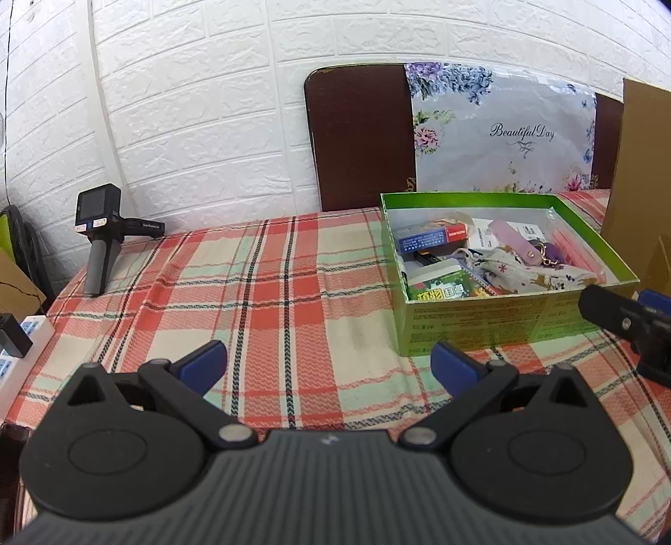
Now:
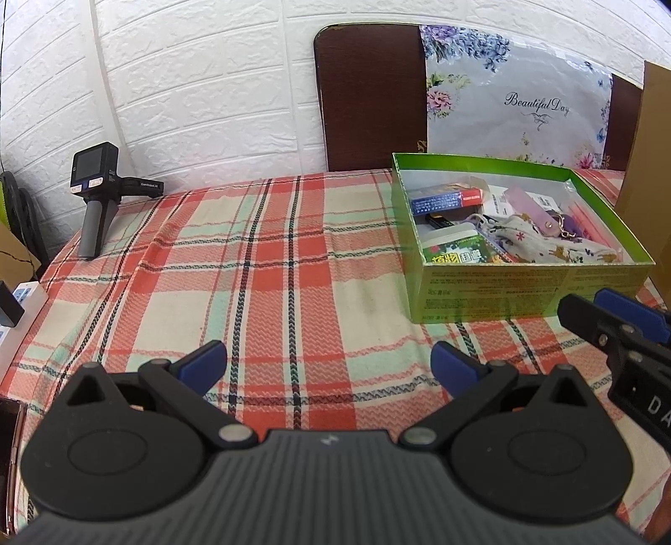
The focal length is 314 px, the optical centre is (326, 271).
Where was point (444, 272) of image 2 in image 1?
[426, 308]
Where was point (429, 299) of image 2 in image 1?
[414, 333]
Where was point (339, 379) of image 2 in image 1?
[331, 410]
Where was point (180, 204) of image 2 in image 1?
[181, 245]
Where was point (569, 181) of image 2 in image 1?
[552, 209]
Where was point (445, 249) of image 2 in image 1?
[429, 285]
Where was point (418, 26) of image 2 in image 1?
[403, 65]
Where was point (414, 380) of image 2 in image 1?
[401, 408]
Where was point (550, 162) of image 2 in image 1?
[538, 188]
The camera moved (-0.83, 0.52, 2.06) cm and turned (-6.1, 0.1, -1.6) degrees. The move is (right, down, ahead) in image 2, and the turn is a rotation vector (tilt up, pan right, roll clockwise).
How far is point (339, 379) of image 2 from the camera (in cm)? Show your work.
Same point in image 1: (331, 410)
Lens distortion: too large to triangulate
Depth by eye ≈ 22.3 cm
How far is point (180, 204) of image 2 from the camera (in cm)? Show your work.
Same point in image 1: (181, 245)
Lens distortion: too large to triangulate
Depth by eye ≈ 46.3 cm
